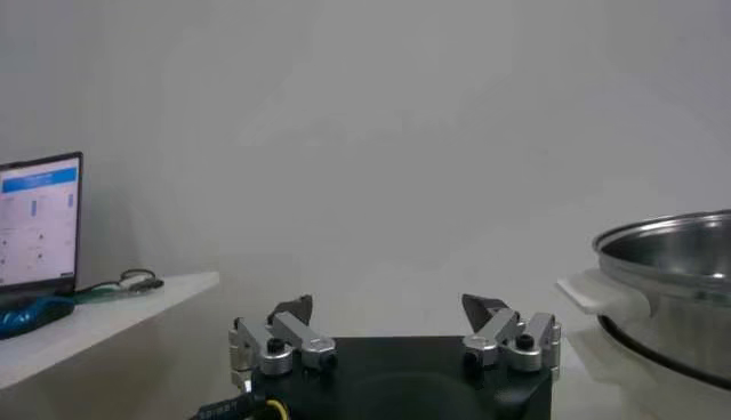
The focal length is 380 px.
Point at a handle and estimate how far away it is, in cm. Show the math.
Position in the image: (600, 295)
Edges: (566, 278), (643, 318)
Size in the image = sqrt((643 - 566)^2 + (318 - 278)^2) = 87 px
True size ≈ 7.3 cm
Distance from the camera = focal length * true size / size in the image = 380 * 7.3 / 87 = 31.9 cm
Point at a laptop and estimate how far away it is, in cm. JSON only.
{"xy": [39, 183], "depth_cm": 70.4}
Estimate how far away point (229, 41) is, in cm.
69.7
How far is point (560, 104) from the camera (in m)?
0.621
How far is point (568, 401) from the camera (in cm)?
47.3
